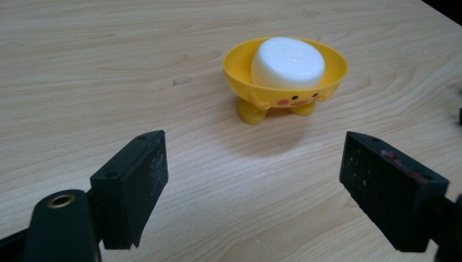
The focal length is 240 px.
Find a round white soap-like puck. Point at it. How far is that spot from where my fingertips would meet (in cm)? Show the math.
Where the fingertips would meet: at (251, 146), depth ≈ 11.4 cm
Round white soap-like puck: at (288, 62), depth ≈ 20.6 cm
Ahead = object depth - fingertip depth = 20.6 - 11.4 = 9.2 cm
Right of the fingertips ≈ 4.0 cm
Down from the fingertips ≈ -6.7 cm
Straight-line distance = √(ahead² + right² + down²) = √(9.2² + 4.0² + (-6.7)²) = 12.1 cm
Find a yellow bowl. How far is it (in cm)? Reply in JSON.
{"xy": [260, 97], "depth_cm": 20.2}
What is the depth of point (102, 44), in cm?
27.6
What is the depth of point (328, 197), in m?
0.21
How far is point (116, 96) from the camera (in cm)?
23.5
